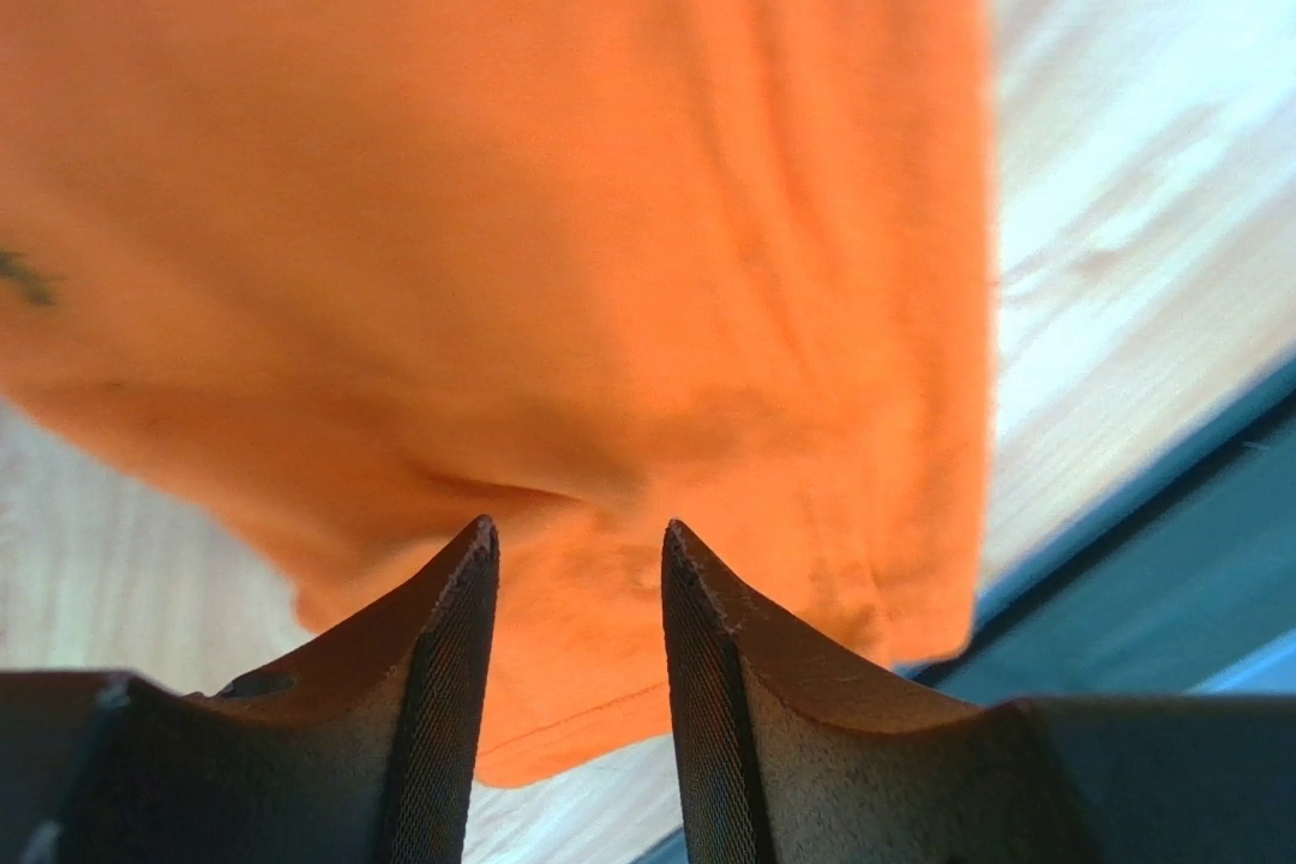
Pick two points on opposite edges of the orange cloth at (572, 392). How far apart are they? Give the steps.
Physical size ≈ 19.7 cm
Edge pixels: (1, 392), (987, 392)
Size in pixels = 987 - 1 = 986 px
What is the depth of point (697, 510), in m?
0.195
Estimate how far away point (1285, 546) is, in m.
0.246
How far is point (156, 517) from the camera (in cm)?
16.7
